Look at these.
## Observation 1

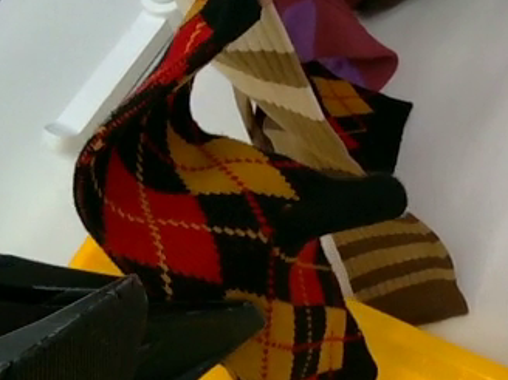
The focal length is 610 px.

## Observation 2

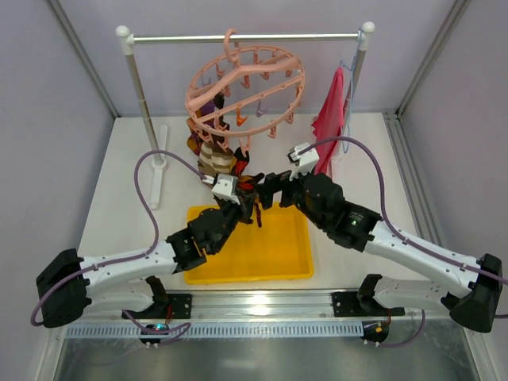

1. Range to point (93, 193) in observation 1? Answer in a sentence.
Point (93, 193) in observation 1 is at a depth of 0.191 metres.
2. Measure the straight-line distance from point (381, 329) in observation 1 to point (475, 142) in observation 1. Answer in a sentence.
Taking depth into account, point (381, 329) in observation 1 and point (475, 142) in observation 1 are 0.183 metres apart.
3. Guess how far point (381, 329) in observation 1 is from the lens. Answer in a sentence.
Along the camera's viewing axis, point (381, 329) in observation 1 is 0.344 metres out.
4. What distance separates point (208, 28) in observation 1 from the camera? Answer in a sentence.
Along the camera's viewing axis, point (208, 28) in observation 1 is 0.180 metres out.
